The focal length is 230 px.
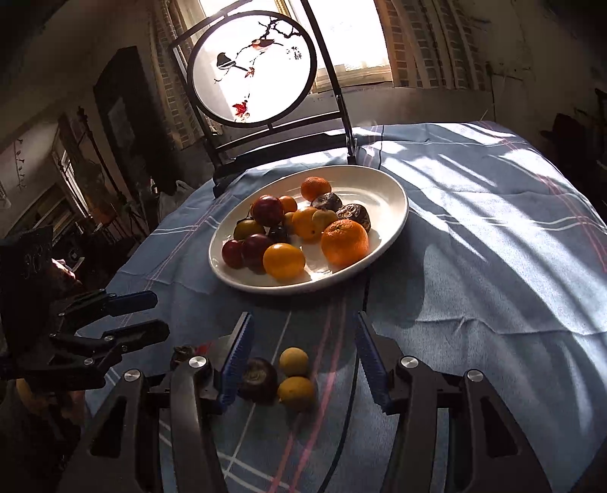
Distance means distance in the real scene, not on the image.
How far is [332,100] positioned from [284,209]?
999 mm

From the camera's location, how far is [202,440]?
0.142 feet

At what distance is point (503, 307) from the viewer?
14.2cm

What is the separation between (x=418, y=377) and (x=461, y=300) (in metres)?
0.118

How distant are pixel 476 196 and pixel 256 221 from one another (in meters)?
0.310

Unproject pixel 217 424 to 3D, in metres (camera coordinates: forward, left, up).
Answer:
(0.145, 0.072, -0.136)

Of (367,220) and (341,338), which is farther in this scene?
(367,220)

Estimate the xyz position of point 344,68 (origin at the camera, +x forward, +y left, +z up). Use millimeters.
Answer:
(850, -194, 932)

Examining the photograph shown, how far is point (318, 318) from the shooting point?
0.205 m

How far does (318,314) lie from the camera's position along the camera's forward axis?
208mm

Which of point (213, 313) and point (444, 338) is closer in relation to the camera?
point (444, 338)

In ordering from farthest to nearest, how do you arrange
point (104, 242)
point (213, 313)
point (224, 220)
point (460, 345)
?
point (104, 242) → point (224, 220) → point (213, 313) → point (460, 345)

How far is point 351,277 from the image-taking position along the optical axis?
0.722ft

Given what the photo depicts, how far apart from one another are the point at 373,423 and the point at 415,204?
0.265 m

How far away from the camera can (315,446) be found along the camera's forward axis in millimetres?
119

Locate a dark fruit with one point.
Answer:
[258, 378]

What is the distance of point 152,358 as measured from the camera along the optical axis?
21.6 centimetres

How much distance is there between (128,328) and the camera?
0.129 metres
